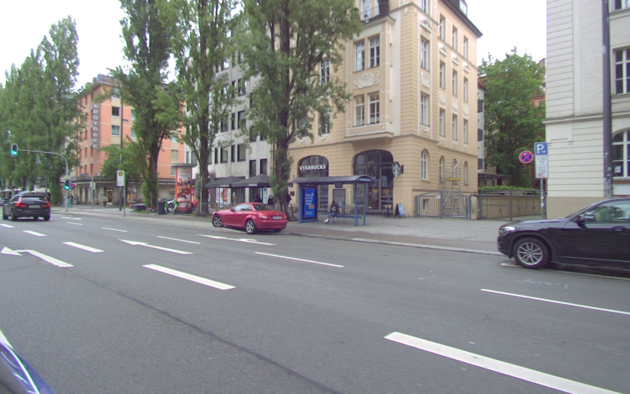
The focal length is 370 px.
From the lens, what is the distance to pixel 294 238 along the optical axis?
14.7m

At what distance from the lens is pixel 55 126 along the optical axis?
175 ft

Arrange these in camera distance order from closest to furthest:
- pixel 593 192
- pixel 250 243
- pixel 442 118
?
pixel 250 243
pixel 593 192
pixel 442 118

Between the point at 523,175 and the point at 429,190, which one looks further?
the point at 523,175

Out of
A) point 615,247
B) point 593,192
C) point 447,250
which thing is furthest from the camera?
point 593,192

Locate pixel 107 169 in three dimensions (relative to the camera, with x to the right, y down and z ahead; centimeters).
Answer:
(-2802, -365, 4915)

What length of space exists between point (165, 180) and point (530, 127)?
189ft

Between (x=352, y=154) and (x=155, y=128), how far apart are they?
19.0 meters

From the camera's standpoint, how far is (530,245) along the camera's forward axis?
8.43 metres

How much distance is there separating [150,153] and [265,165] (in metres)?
11.0

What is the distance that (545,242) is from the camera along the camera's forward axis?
822 centimetres

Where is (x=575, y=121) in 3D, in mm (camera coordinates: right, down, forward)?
(13360, -3735, 18669)

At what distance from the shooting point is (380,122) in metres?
25.4

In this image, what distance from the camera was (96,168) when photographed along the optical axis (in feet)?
189

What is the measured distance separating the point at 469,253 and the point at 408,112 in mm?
15894

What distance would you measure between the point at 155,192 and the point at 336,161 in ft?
57.4

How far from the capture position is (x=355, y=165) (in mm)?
28009

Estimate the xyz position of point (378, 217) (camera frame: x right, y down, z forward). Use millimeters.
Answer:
(4327, 1355, 24992)

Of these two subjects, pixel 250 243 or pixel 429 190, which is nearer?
pixel 250 243

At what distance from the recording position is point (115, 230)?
16.7 m

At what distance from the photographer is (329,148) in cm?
2959

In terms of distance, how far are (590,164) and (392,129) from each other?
11496mm

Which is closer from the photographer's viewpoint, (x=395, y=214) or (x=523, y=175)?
(x=395, y=214)
